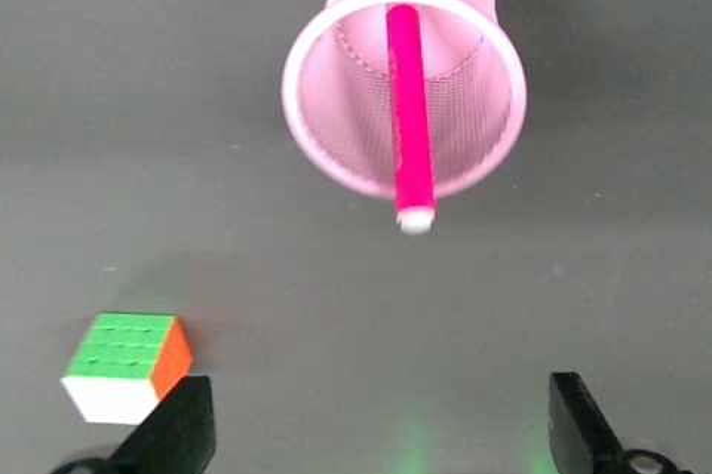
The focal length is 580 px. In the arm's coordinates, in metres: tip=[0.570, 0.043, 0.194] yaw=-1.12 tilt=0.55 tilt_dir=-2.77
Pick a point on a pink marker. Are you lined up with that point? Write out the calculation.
Pink marker: at (407, 76)
Spot straight below the gripper: (400, 233)
Error right in the image ≈ 0.002 m
Error up in the image ≈ 0.048 m
Image right, in the arm's axes = (cos(yaw), sin(yaw)) = (cos(-1.12), sin(-1.12)) = (0.436, -0.900)
Image up, in the arm's axes = (-sin(yaw), cos(yaw)) = (0.900, 0.436)
Move = error right × image right + error up × image up = 0.002 × (0.436, -0.900) + 0.048 × (0.900, 0.436) = (0.044, 0.019) m
Target = tip + move = (0.570, 0.043) + (0.044, 0.019) = (0.614, 0.062) m
Distance to move = √(0.044² + 0.019²) = 0.048 m
Lined up (within 0.02 m)? 0.048 ≥ 0.02, so no
